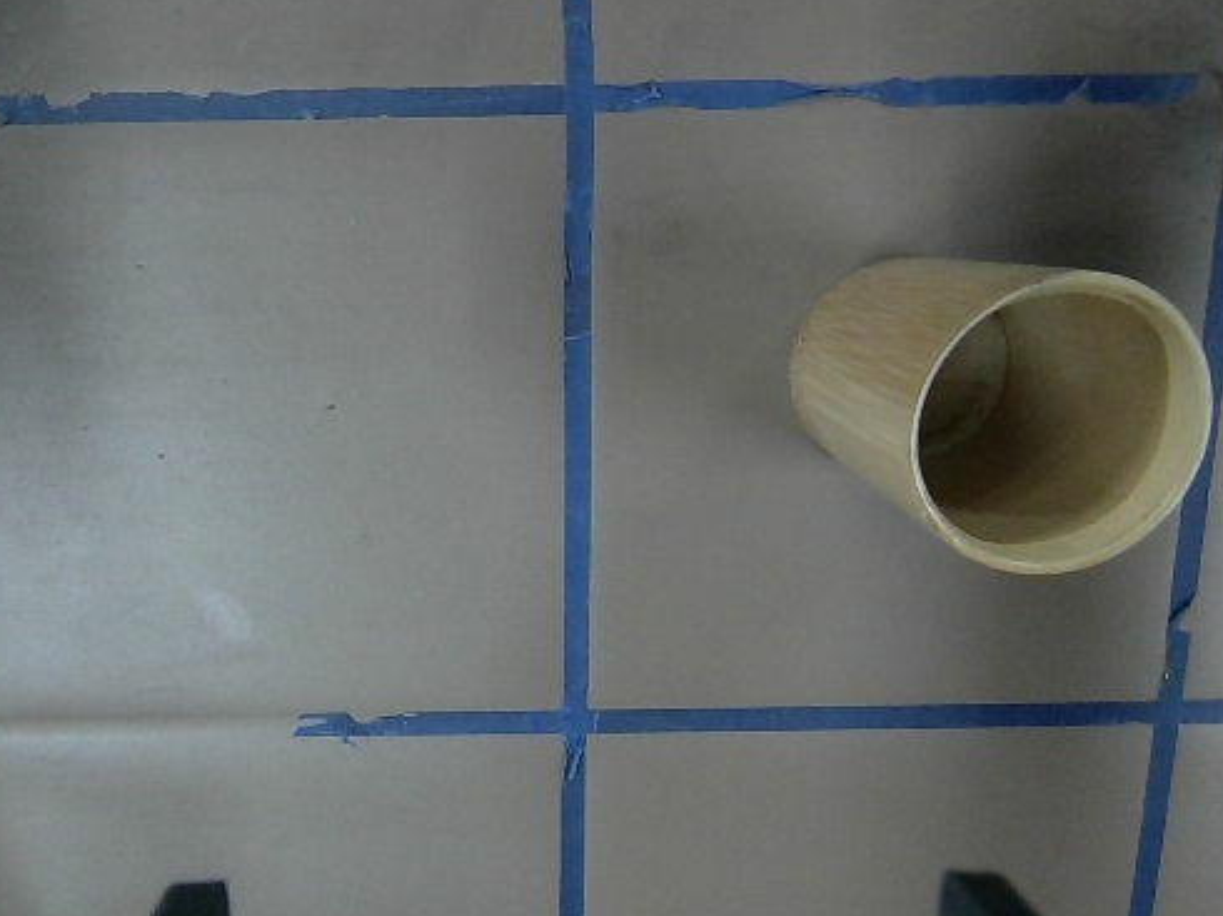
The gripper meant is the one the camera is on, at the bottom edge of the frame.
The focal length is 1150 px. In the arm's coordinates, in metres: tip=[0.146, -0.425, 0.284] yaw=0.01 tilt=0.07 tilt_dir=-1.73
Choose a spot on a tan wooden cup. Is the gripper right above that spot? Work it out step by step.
Tan wooden cup: at (1027, 408)
Going straight down, the gripper lands at: (534, 512)
Gap right in the picture ≈ 0.169 m
Gap up in the picture ≈ 0.042 m
Picture right, in the arm's axes = (cos(yaw), sin(yaw)) = (cos(0.01), sin(0.01)) = (1.000, 0.010)
Picture up, in the arm's axes = (-sin(yaw), cos(yaw)) = (-0.010, 1.000)
Move = gap right · picture right + gap up · picture up = 0.169 · (1.000, 0.010) + 0.042 · (-0.010, 1.000) = (0.169, 0.044) m
Target = tip + move = (0.146, -0.425) + (0.169, 0.044) = (0.315, -0.381) m
Length of the move = √(0.169² + 0.044²) = 0.175 m
Lined up (within 0.02 m)? 0.175 ≥ 0.02, so no
